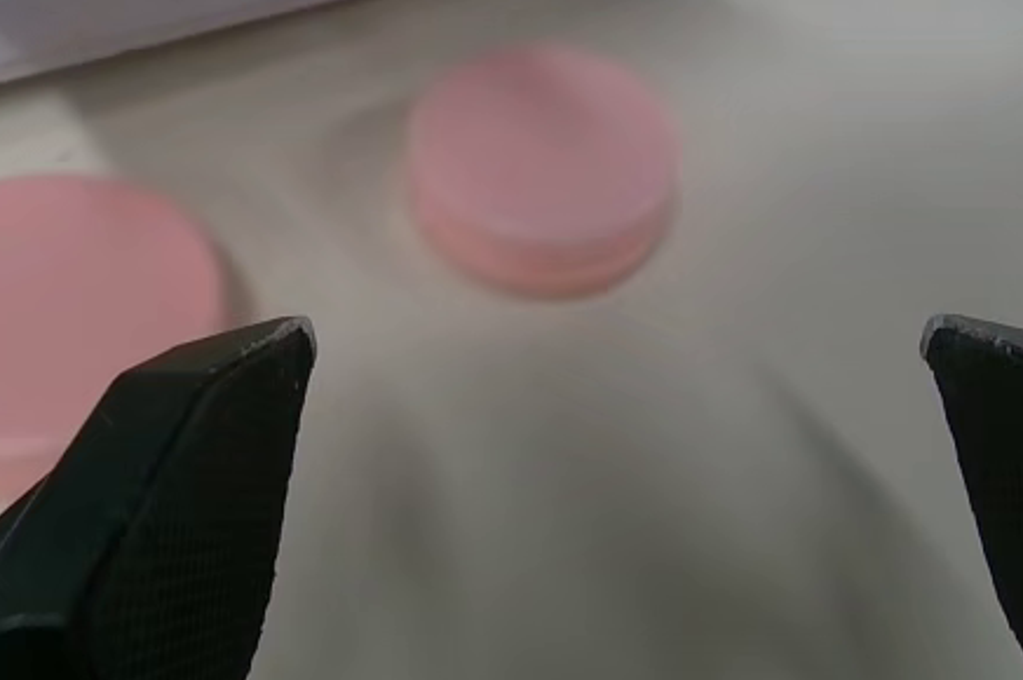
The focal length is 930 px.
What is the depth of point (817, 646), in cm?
13.6
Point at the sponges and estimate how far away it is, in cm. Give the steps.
Pixel: (540, 162)
Edge pixels: (407, 156), (675, 187)
Apparent size = sqrt((675 - 407)^2 + (187 - 156)^2) = 270 px
Actual size ≈ 5.3 cm
Depth = focal length * actual size / apparent size = 930 * 5.3 / 270 = 18.3 cm
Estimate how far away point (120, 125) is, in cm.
18.3
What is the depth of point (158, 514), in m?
0.063
